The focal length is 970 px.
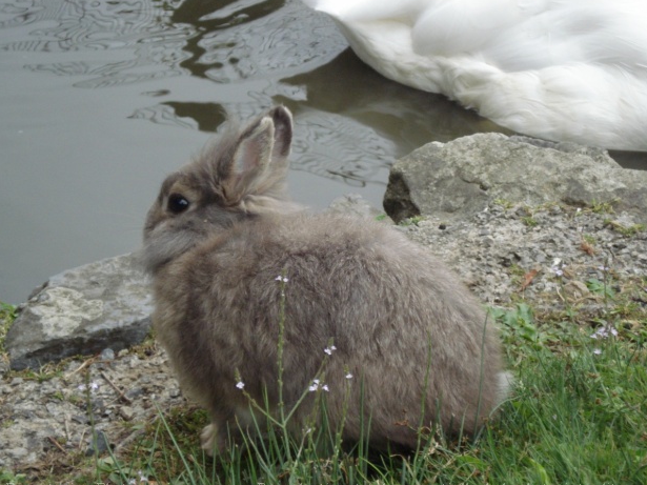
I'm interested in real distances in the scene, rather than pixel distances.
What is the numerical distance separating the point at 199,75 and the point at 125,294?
11.4 feet

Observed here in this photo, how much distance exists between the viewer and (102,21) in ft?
27.9

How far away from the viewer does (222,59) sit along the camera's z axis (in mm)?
8107

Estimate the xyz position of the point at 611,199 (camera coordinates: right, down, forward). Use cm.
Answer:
(153, -23, 515)

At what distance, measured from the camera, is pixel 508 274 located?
15.1 ft

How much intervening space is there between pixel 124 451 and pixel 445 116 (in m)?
4.82

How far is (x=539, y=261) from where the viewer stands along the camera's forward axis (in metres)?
4.65

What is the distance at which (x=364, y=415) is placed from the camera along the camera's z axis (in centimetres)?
312

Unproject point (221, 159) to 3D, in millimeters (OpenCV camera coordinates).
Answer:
(-383, -312, 3643)

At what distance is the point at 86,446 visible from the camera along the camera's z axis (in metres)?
3.81

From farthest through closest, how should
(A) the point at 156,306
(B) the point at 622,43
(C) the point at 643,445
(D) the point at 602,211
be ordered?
(B) the point at 622,43 → (D) the point at 602,211 → (A) the point at 156,306 → (C) the point at 643,445

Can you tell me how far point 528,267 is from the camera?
462cm

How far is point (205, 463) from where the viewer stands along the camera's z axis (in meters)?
3.61

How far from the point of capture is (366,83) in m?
8.16

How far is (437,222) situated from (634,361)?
6.08 feet

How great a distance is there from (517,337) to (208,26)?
17.6 feet

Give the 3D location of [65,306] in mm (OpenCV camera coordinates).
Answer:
(-1252, 312, 4719)

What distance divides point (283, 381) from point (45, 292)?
203 cm

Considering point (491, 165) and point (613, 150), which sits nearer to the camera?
point (491, 165)

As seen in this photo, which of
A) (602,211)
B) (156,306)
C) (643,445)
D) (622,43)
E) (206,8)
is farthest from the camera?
(206,8)

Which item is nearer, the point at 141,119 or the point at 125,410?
the point at 125,410

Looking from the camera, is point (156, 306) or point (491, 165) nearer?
point (156, 306)

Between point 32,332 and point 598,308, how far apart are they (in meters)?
2.56
